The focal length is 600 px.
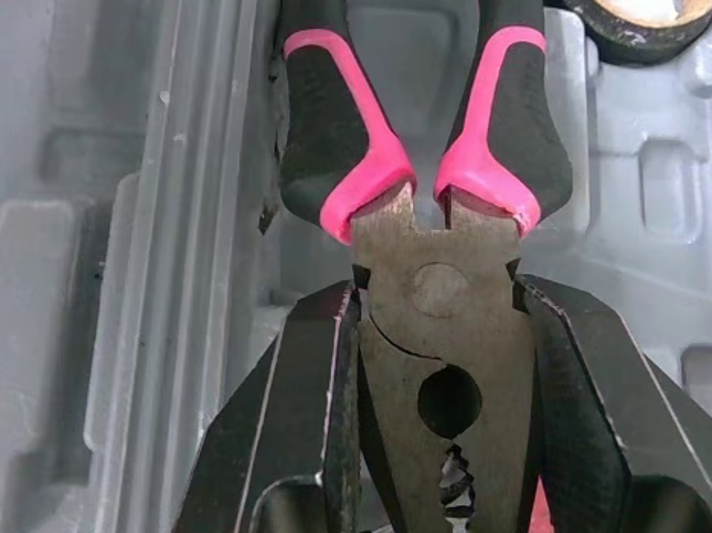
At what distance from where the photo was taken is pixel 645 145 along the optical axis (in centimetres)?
13.1

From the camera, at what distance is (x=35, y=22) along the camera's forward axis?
13.7 centimetres

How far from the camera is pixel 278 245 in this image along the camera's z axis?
0.122 m

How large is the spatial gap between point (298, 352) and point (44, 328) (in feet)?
0.228

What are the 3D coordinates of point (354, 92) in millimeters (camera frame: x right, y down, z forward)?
(0, -30, 103)

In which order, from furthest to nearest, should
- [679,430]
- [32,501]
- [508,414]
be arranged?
[32,501]
[508,414]
[679,430]

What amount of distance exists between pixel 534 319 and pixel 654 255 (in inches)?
2.30

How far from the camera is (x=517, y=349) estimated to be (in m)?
0.084

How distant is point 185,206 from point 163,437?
44 mm

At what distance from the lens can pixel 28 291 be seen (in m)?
0.120

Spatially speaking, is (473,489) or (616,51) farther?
(616,51)

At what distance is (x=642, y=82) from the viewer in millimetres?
133

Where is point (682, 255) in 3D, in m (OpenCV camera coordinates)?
(0.071, -0.003, 0.126)

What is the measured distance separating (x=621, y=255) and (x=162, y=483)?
0.103 meters

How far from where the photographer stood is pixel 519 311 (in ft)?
0.290

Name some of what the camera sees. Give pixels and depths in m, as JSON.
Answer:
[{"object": "pliers", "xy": [503, 140], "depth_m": 0.097}]

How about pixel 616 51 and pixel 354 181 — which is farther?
pixel 616 51

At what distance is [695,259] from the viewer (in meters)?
0.126
